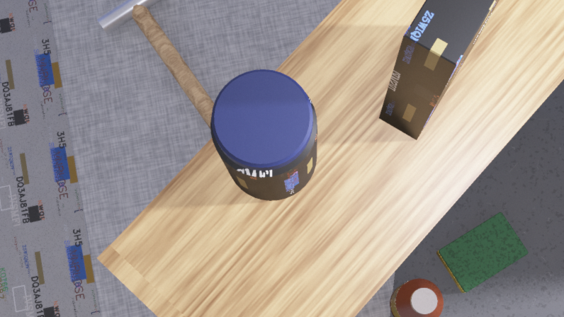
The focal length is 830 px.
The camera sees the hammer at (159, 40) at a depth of 115.1 centimeters.
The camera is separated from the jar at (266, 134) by 53.2 centimeters.
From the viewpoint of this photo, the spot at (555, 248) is 109.4 centimeters away.
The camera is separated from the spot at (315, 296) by 63.7 centimeters.
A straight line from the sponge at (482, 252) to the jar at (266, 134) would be 61.8 centimeters long.
